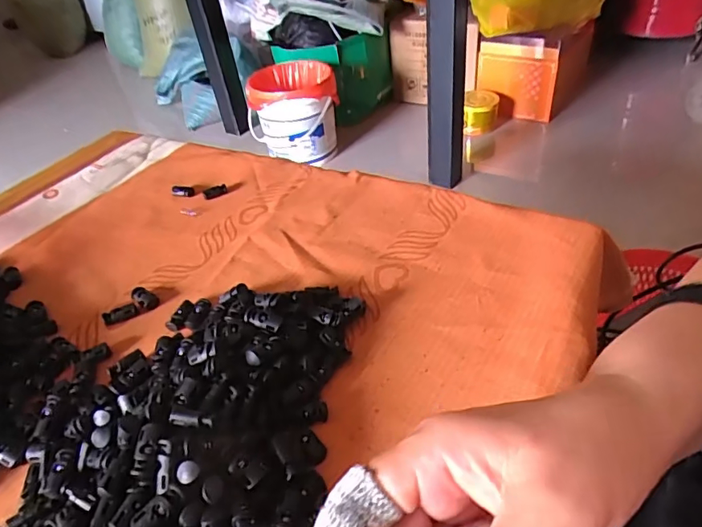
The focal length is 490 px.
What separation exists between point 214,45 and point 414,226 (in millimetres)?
1371

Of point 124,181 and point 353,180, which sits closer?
point 353,180

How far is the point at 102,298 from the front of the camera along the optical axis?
43.5 cm

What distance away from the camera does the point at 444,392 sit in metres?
0.32

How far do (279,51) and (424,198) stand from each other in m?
1.30

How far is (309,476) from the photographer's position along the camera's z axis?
0.27 meters

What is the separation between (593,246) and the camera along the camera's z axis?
0.41 meters

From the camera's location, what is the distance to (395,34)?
1.73 metres

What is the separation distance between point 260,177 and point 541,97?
4.619 feet

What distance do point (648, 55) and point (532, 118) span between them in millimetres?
825

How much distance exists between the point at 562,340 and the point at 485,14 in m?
1.58

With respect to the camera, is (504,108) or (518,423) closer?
(518,423)

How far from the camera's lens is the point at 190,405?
28.5 centimetres

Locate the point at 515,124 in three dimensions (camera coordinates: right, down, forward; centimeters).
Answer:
(56.5, -47.7, 168.1)

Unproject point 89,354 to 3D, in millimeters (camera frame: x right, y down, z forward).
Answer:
(-199, 69, 371)

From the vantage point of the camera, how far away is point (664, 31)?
1877mm

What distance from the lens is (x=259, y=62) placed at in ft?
5.95

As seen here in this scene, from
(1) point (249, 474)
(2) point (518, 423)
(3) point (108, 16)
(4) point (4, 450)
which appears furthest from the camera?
(3) point (108, 16)

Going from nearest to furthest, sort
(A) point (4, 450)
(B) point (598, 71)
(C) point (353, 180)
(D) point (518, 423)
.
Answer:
1. (D) point (518, 423)
2. (A) point (4, 450)
3. (C) point (353, 180)
4. (B) point (598, 71)

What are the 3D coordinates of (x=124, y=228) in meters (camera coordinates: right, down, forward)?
(-0.240, -0.037, 0.516)

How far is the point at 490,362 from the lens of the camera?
334mm

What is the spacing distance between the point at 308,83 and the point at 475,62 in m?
0.59
